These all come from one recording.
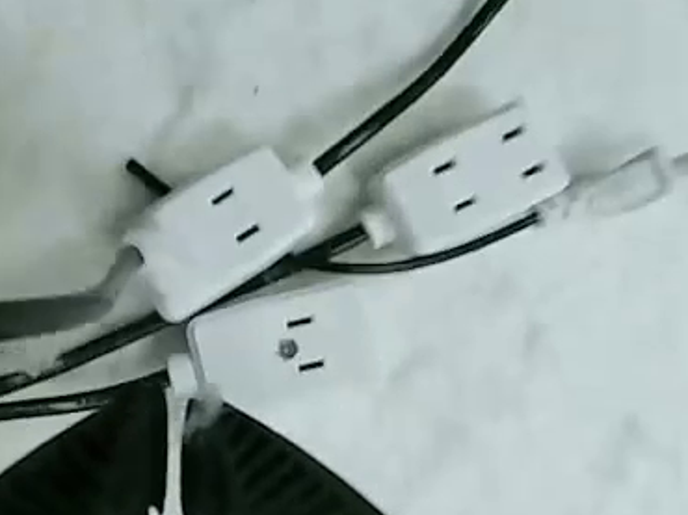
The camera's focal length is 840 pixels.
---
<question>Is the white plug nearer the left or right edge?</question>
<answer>left</answer>
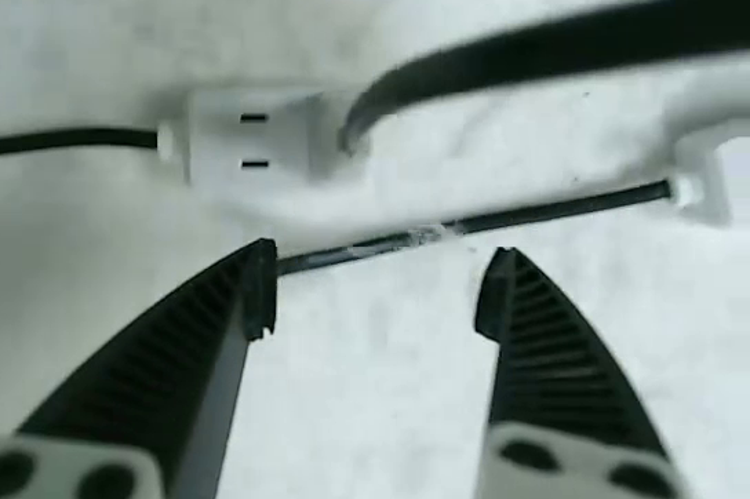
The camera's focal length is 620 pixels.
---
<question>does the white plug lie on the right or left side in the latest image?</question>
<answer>right</answer>
